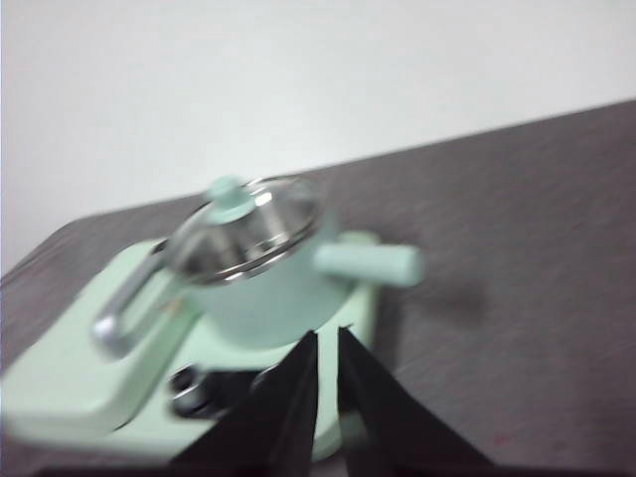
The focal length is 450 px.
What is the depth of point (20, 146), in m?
0.958
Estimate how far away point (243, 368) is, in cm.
38.5
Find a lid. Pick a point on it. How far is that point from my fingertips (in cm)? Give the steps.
Where the fingertips would meet: pixel (329, 344), depth ≈ 12.3 cm
Lid: pixel (250, 223), depth ≈ 39.6 cm
Forward = object depth - fingertip depth = 39.6 - 12.3 = 27.3 cm
Right of the fingertips ≈ -6.8 cm
Down from the fingertips ≈ -4.2 cm
Distance = √(forward² + right² + down²) = √(27.3² + (-6.8)² + (-4.2)²) = 28.4 cm
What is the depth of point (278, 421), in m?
0.078
